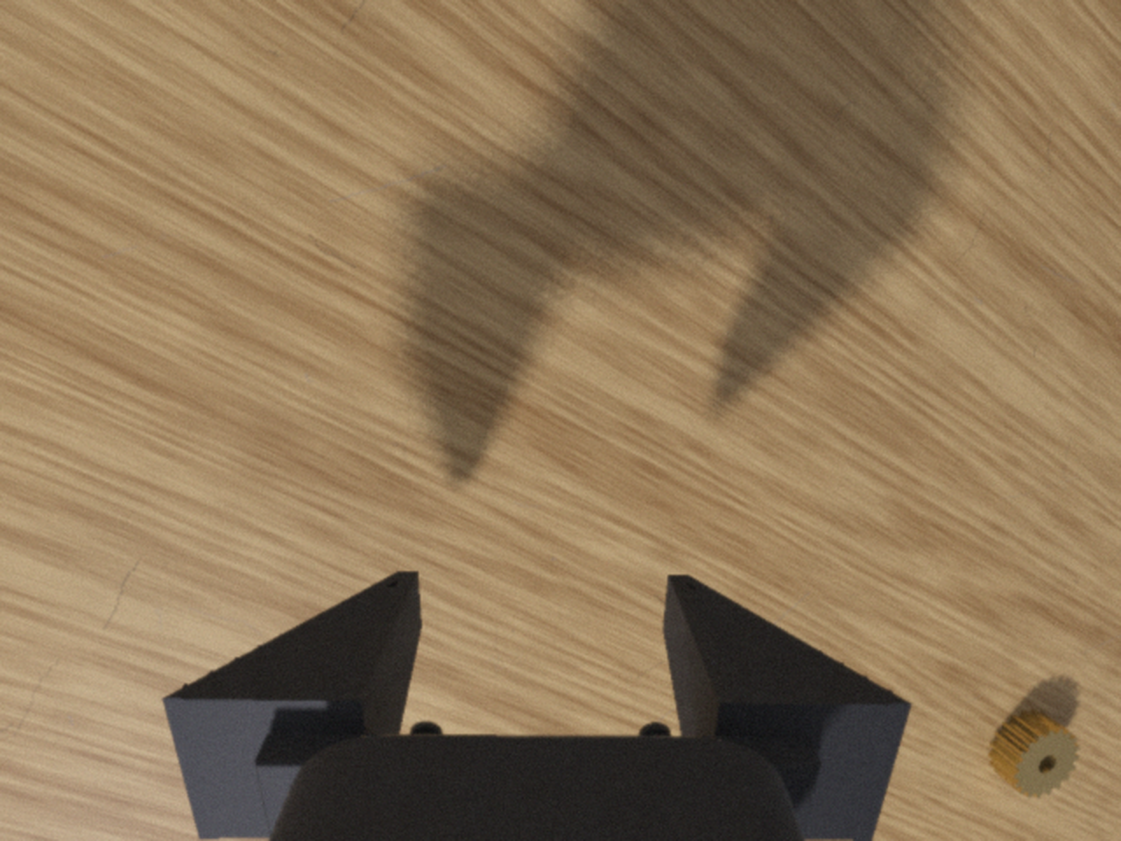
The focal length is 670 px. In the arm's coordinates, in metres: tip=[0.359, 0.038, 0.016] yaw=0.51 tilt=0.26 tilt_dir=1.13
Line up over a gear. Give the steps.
Gear: pixel (1034, 754)
Going straight down, the gripper lands at: (520, 548)
Gap right in the picture ≈ 0.176 m
Gap up in the picture ≈ -0.087 m
Picture right, in the arm's axes = (cos(yaw), sin(yaw)) = (cos(0.51), sin(0.51)) = (0.873, 0.488)
Picture up, in the arm's axes = (-sin(yaw), cos(yaw)) = (-0.488, 0.873)
Move = gap right · picture right + gap up · picture up = 0.176 · (0.873, 0.488) + (-0.087) · (-0.488, 0.873) = (0.196, 0.010) m
Goal = tip + move = (0.359, 0.038) + (0.196, 0.010) = (0.555, 0.048) m
Length of the move = √(0.196² + 0.010²) = 0.196 m
Lined up to begin with (within 0.02 m)? 0.196 ≥ 0.02, so no
